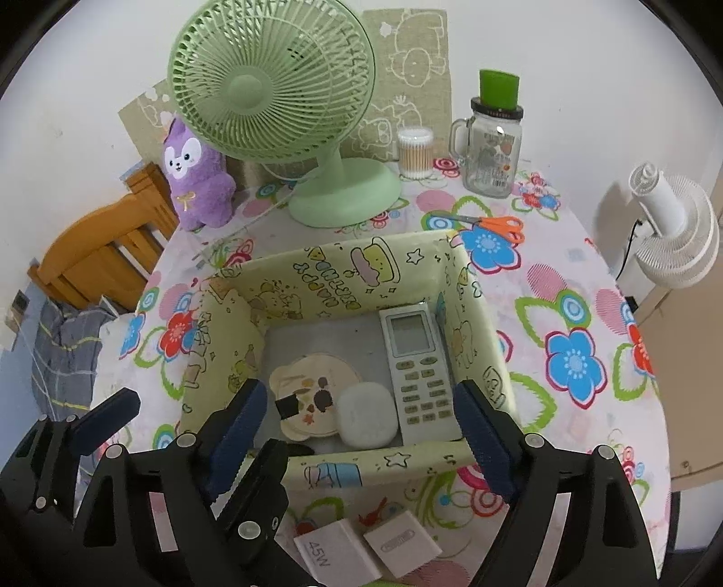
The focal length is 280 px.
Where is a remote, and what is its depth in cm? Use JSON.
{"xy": [418, 370], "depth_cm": 20.9}
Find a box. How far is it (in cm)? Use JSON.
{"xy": [335, 271], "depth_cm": 21.3}
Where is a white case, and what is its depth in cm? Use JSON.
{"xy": [365, 414], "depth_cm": 19.3}
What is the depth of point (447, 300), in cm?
20.7
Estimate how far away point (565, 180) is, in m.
0.44
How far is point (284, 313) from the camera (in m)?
0.25
